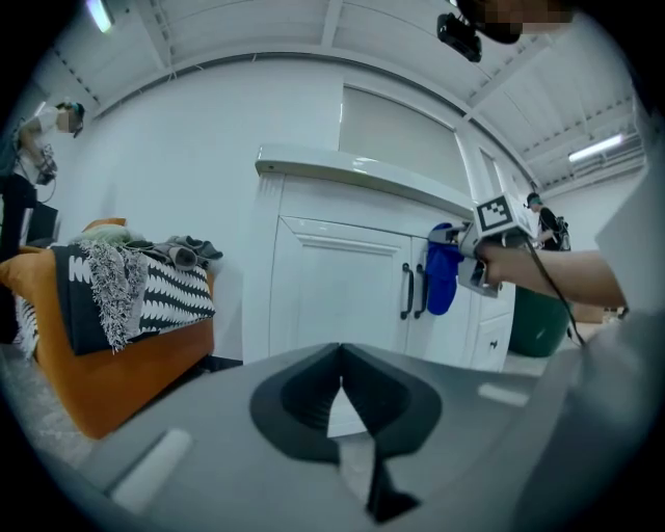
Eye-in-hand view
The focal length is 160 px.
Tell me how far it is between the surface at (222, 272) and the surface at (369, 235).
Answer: approximately 72.0 cm
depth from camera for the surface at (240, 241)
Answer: approximately 69.8 cm
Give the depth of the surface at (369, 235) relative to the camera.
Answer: approximately 31.2 cm
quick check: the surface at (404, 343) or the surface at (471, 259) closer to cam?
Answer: the surface at (471, 259)
